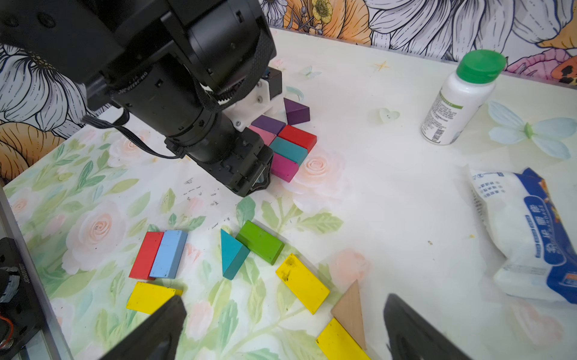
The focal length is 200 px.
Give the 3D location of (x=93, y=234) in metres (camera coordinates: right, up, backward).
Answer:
(-0.305, -0.070, -0.325)

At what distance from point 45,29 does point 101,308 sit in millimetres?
304

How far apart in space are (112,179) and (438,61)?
0.672m

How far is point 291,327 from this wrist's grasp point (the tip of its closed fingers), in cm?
16.0

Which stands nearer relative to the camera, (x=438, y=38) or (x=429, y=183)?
(x=429, y=183)

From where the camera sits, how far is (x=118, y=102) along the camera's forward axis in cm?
14.5

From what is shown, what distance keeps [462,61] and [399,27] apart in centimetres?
27.1

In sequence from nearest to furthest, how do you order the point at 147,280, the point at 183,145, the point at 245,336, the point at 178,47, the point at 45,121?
1. the point at 178,47
2. the point at 183,145
3. the point at 245,336
4. the point at 147,280
5. the point at 45,121

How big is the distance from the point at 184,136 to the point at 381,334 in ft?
0.888

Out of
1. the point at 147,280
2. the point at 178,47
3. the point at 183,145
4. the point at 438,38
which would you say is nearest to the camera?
the point at 178,47

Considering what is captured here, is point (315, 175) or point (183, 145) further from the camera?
point (315, 175)

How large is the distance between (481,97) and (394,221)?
0.552ft

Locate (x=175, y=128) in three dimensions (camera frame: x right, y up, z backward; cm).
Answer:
(-9.6, 4.9, -18.0)

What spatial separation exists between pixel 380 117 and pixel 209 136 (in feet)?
0.946

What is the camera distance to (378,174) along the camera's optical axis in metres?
0.296

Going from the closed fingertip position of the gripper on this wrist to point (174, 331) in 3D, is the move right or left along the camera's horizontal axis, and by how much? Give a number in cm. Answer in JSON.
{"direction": "left", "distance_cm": 4.7}

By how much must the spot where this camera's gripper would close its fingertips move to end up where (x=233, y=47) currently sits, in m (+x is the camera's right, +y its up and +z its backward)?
(-0.037, 0.146, -0.052)

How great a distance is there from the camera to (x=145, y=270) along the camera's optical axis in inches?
10.50

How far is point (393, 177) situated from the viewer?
0.953 ft

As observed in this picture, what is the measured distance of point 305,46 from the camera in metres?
0.491

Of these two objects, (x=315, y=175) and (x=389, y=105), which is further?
(x=389, y=105)

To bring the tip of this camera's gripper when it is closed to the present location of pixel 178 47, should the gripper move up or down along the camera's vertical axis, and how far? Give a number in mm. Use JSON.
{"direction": "up", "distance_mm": 141}

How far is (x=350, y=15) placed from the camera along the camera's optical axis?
468mm

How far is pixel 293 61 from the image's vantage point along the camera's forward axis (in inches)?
18.36

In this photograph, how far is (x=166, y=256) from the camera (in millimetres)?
271

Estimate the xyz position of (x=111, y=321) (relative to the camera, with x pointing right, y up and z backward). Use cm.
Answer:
(-21.9, -15.9, -25.8)

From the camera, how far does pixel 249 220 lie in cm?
27.9
